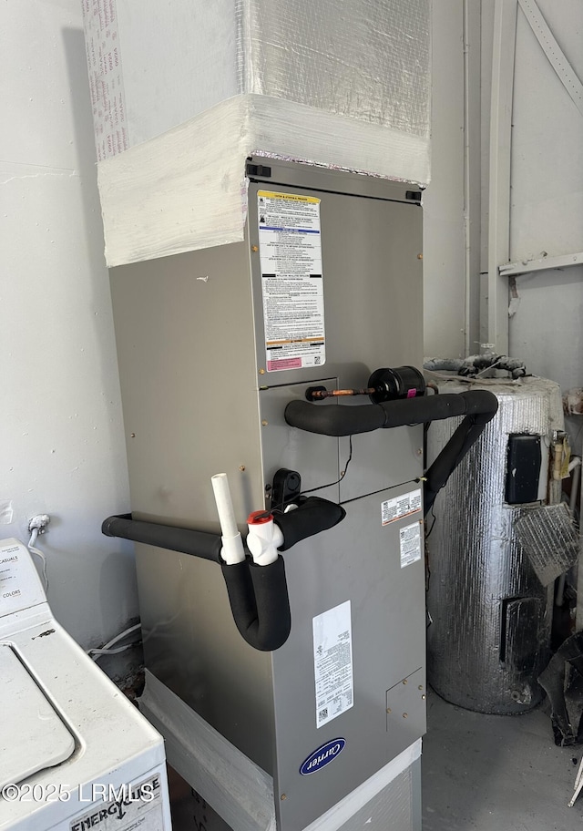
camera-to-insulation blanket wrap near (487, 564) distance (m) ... 2.3
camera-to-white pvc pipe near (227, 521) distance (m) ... 1.3
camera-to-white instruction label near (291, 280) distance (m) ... 1.3
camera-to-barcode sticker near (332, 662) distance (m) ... 1.5
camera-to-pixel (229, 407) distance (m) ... 1.4
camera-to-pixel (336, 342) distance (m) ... 1.4
